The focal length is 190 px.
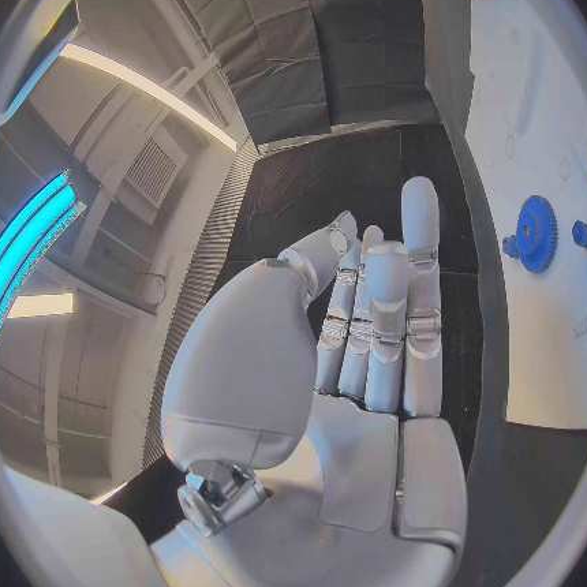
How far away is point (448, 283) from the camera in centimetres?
63.1

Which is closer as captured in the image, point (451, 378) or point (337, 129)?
point (451, 378)

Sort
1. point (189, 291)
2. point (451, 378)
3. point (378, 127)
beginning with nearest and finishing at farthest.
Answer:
1. point (451, 378)
2. point (378, 127)
3. point (189, 291)

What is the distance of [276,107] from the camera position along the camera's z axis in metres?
0.972

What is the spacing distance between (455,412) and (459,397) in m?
0.050

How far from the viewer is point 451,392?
535mm

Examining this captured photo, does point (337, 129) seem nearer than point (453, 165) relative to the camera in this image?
No

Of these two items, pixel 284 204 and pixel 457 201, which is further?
pixel 284 204

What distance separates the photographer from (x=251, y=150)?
144.6 cm

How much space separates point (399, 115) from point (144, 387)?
106.09 inches

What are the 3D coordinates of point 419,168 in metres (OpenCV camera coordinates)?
(0.667, -0.531, 0.763)

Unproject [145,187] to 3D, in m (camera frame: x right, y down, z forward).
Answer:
(-1.447, -0.806, 1.368)

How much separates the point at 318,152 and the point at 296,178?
0.694 ft

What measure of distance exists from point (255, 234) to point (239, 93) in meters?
0.777

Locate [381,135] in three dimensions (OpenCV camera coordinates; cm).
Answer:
(53.7, -77.8, 90.8)

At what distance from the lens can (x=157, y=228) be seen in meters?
1.663

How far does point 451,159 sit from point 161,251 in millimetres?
2475

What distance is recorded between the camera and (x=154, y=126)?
1.197 metres

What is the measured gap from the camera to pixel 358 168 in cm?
90.7

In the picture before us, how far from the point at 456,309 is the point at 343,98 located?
112.8 cm

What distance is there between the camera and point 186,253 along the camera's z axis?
58.50 inches

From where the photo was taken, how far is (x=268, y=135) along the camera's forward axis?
115.3 centimetres

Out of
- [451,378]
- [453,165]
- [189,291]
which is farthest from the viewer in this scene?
[189,291]
